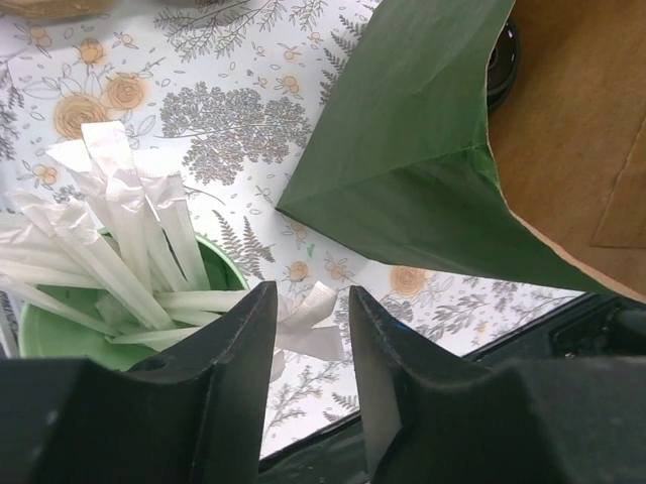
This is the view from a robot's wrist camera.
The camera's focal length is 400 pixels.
[request] Estimate the real-world distance between the point at (x=79, y=130) and the point at (x=71, y=335).
A. 0.184 m
B. 0.656 m
C. 0.347 m
[reply] A.
[request] Estimate the real-world distance between the point at (x=227, y=202) and the point at (x=337, y=256).
A. 0.199 m
B. 0.116 m
[reply] B.
[request] Estimate the real-world distance between the point at (x=446, y=346) and the point at (x=272, y=408).
A. 0.196 m
B. 0.132 m
[reply] A.
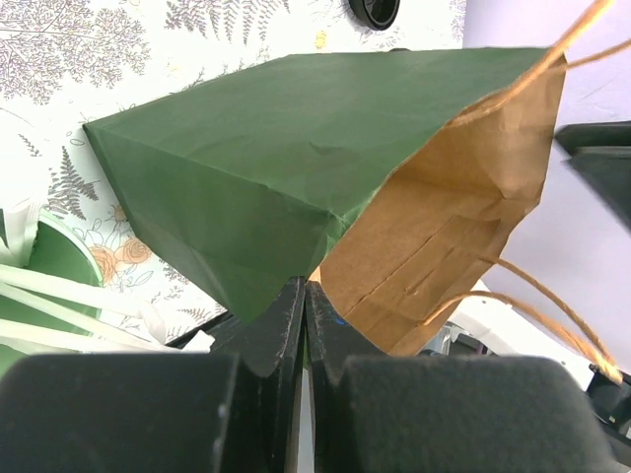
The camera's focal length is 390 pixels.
[request] Estimate the real-world distance between the point at (x=223, y=206) and the point at (x=270, y=20).
A. 0.434 m
B. 0.295 m
[reply] B.
[request] Estimate the real-world distance between the point at (x=495, y=140) and the point at (x=500, y=371).
A. 0.512 m
B. 0.092 m
C. 0.289 m
D. 0.163 m
[reply] C.
[request] Estimate the real-world distance between the point at (x=294, y=174) and the point at (x=79, y=316).
A. 0.131 m
B. 0.198 m
[reply] A.
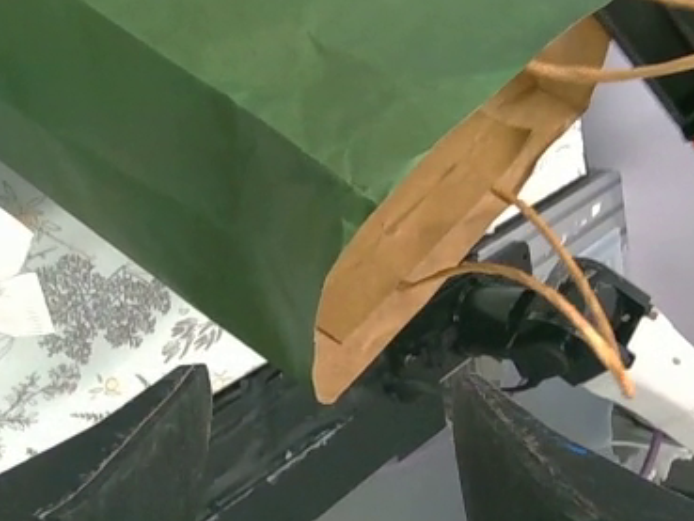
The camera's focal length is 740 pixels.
[request] Estimate the real-world distance between the point at (x=149, y=418) and the point at (x=602, y=36).
A. 1.366 m
B. 0.809 m
C. 0.284 m
D. 0.479 m
[reply] C.
[request] Estimate the real-world distance between the point at (x=316, y=190) and the point at (x=469, y=330).
A. 0.125 m
B. 0.454 m
C. 0.238 m
[reply] B.
[request] Estimate the real-world distance between the point at (x=279, y=142) and the point at (x=567, y=96).
A. 0.118 m
B. 0.039 m
C. 0.068 m
D. 0.207 m
[reply] D.
